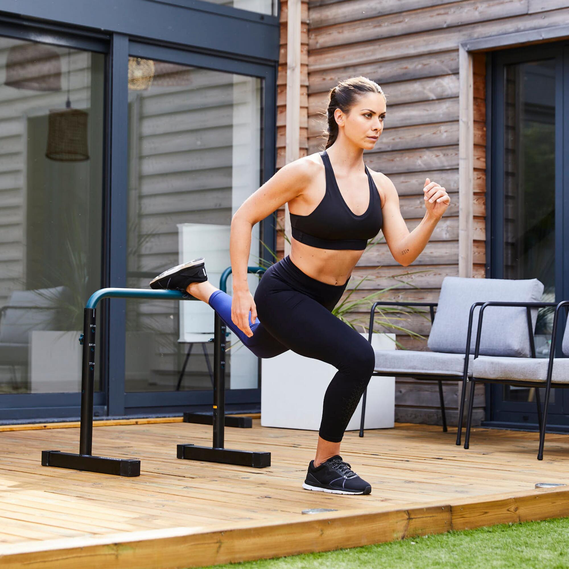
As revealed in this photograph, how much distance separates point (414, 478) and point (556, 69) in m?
3.95

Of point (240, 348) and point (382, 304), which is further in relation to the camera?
point (240, 348)

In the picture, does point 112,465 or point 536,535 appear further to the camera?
point 112,465

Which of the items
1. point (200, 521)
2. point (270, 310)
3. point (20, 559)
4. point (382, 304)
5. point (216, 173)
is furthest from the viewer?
point (216, 173)

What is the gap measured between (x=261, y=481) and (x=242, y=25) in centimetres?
544

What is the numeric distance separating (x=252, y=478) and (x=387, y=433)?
3085 mm

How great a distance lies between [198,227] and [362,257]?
105cm

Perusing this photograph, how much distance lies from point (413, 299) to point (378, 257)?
453mm

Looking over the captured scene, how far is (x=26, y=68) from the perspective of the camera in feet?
29.9

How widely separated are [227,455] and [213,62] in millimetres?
4470

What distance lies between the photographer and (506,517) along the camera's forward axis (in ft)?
15.0

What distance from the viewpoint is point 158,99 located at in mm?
9981

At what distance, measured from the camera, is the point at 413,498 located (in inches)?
191

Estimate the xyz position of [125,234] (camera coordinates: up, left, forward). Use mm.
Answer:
(291, 933, 9539)

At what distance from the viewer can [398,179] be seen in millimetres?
9861

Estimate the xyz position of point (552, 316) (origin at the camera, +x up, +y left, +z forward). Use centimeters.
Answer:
(-18, -146, 890)

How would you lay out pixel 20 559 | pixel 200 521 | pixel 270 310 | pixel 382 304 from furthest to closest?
1. pixel 382 304
2. pixel 270 310
3. pixel 200 521
4. pixel 20 559

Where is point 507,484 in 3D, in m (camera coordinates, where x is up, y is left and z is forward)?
(-0.67, -0.75, 5.46)

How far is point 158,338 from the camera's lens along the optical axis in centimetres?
981

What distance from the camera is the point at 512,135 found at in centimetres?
939

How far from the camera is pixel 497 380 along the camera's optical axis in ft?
24.0

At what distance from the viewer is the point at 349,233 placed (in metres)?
4.90
